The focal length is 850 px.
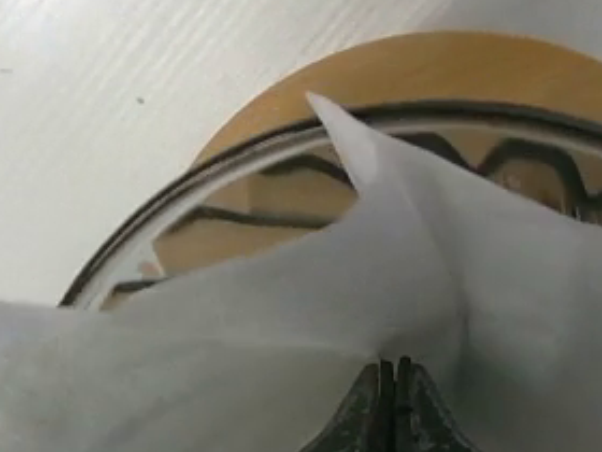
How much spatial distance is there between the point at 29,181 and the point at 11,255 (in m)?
0.029

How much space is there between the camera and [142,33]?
29.4 centimetres

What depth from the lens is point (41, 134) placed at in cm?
31.1

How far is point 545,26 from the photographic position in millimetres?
267

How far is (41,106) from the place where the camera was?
30.8 cm

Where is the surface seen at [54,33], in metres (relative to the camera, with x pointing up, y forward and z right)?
(0.065, 0.301, -0.082)

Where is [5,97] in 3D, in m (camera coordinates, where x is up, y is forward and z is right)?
(0.044, 0.310, -0.101)

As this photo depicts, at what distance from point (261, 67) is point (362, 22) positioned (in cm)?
3.7

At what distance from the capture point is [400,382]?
12.9 centimetres

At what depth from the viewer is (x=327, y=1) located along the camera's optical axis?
27.9cm

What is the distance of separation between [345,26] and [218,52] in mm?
44

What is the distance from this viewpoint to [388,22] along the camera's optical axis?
27.7 cm

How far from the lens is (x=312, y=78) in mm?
147

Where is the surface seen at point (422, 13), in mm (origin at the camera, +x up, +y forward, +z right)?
(69, 274, 40)

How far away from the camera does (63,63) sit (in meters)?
0.303
